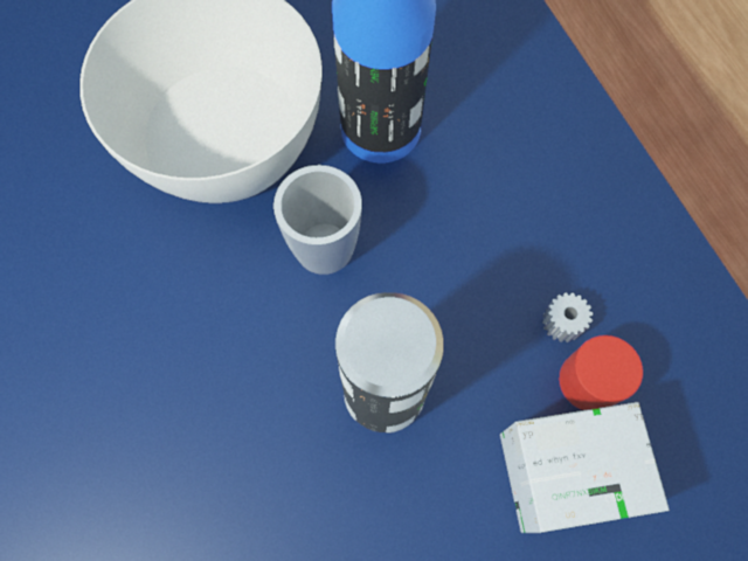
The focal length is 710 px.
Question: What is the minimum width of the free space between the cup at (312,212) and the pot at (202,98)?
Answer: 1.5cm.

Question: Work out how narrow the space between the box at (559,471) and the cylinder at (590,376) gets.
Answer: 0.4cm.

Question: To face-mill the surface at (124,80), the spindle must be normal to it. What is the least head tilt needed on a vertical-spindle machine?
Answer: 73 deg.

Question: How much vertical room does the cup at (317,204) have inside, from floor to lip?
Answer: 6.7cm.

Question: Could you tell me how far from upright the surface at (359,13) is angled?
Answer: 25 deg.

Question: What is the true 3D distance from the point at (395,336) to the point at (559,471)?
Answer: 13.6cm.

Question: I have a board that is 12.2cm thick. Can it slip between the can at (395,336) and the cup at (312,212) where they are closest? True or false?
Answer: False.

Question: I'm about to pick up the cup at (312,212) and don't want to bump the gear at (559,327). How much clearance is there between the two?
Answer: 13.6cm.

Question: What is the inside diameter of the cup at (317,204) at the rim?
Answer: 4.6cm.

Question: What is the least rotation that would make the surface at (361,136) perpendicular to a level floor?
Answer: 0 deg.

